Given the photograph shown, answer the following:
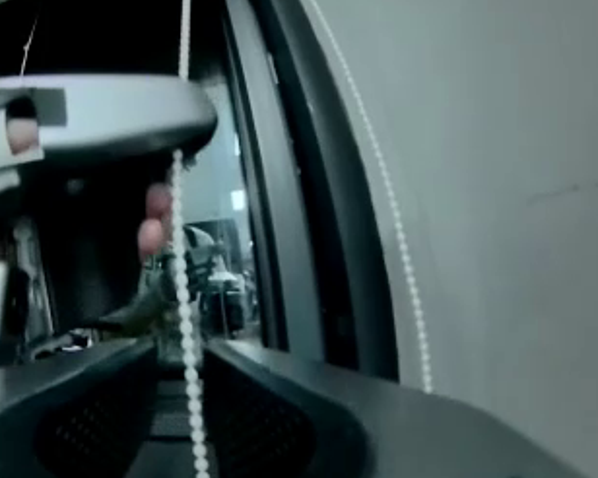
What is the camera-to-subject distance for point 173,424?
266 mm

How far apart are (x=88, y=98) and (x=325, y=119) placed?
8.75 inches

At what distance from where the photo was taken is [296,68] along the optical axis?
0.885ft

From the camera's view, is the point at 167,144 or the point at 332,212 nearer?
the point at 167,144

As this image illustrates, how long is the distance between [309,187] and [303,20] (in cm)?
18.4

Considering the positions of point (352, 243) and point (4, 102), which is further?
point (352, 243)

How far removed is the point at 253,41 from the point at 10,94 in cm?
31.3

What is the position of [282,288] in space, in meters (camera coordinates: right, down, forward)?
(-0.014, 0.046, 0.280)

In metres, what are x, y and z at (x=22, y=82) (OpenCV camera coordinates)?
(-0.087, -0.051, 0.058)

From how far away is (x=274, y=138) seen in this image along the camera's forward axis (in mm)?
291

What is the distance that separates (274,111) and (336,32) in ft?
0.327

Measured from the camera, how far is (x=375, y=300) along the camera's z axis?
0.251 meters

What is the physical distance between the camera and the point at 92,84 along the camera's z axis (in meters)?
0.074

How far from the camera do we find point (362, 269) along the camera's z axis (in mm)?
254

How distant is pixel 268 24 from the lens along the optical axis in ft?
0.969

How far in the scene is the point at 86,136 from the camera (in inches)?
2.93

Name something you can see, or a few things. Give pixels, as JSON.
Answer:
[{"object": "chain", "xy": [189, 352]}]
